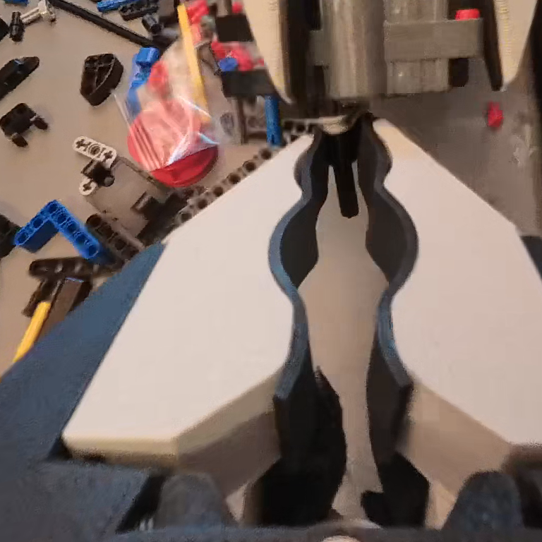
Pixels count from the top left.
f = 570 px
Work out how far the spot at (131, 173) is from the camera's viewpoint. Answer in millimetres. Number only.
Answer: 247
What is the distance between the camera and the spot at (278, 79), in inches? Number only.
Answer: 4.7
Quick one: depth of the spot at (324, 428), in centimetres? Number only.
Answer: 19.5
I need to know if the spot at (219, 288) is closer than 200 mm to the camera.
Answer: yep
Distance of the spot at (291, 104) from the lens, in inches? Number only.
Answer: 4.9
